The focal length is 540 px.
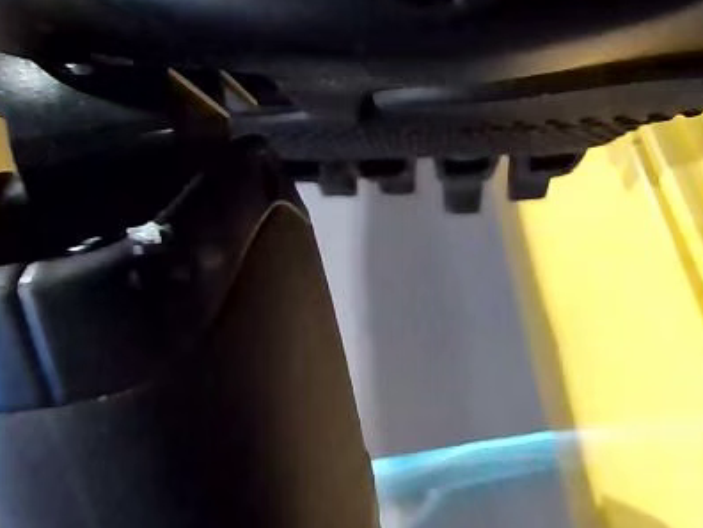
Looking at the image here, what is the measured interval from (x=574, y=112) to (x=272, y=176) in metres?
0.043

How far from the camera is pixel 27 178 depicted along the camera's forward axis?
0.208 feet

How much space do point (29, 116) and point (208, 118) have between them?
2.0 cm

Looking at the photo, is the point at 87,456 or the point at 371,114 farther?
the point at 371,114

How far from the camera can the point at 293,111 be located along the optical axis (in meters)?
0.079

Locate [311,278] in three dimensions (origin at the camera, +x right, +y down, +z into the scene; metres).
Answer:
(-0.005, 0.002, 0.073)

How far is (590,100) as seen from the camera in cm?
6.9

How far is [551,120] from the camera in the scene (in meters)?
0.076

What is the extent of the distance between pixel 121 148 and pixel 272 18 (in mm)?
25

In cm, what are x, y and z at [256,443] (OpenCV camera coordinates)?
(-1.1, 2.0, 6.2)

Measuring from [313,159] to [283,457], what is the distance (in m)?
0.052

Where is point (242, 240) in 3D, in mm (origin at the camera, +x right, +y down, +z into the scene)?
(-12, -3, 61)

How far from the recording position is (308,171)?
10.4cm

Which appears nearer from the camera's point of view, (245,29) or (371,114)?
(245,29)

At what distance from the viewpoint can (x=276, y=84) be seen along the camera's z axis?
69 millimetres

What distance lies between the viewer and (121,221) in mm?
63

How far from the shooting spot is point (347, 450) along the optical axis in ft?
0.263

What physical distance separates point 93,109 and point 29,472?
0.040 m

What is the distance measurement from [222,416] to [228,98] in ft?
0.138

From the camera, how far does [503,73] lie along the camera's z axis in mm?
59

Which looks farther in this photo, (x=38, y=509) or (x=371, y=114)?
(x=371, y=114)
